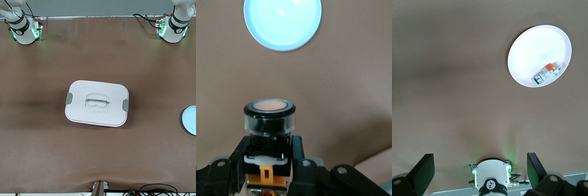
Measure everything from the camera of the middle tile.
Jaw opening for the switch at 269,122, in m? About 0.033 m.
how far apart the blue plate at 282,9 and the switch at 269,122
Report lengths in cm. The distance is about 41.9 cm.
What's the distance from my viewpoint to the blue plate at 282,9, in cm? Its depth is about 50.1 cm.
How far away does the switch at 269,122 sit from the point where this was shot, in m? 0.129 m.
